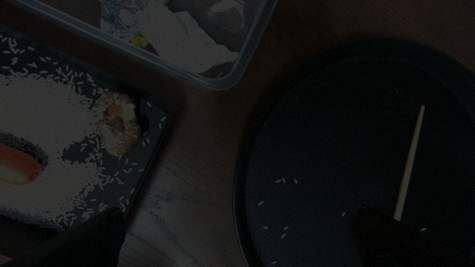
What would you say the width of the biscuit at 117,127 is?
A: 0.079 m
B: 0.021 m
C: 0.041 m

C

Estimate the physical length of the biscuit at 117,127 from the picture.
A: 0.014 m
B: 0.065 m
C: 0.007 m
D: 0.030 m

B

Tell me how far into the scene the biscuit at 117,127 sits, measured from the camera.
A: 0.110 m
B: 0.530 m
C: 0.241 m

C

